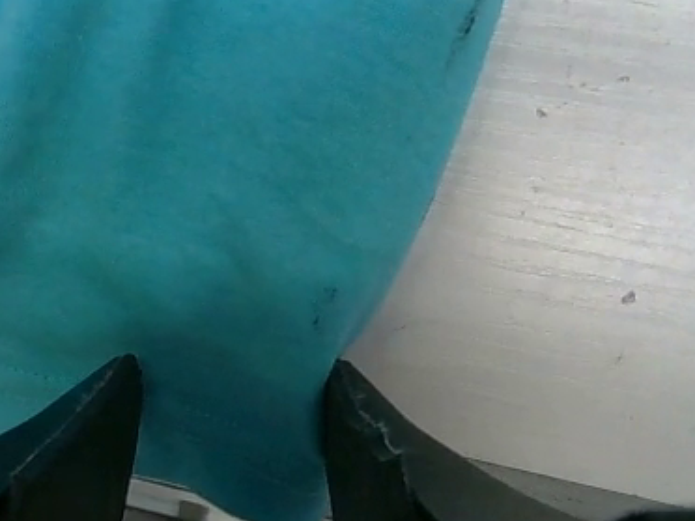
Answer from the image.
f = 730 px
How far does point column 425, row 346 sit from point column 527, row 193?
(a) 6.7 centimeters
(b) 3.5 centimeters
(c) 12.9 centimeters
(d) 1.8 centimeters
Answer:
(b)
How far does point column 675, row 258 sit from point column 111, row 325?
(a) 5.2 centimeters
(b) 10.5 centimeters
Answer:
(b)
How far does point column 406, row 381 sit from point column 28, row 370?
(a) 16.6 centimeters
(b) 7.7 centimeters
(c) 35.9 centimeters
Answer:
(b)
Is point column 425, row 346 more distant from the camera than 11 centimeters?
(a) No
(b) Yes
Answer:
(b)
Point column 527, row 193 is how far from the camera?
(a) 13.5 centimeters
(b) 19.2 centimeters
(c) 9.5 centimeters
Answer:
(a)
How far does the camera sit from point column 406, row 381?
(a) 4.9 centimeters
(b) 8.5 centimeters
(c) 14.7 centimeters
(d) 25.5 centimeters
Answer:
(c)
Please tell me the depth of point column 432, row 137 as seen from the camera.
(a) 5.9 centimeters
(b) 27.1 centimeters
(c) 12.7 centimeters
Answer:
(c)
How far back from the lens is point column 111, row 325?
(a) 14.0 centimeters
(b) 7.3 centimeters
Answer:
(a)
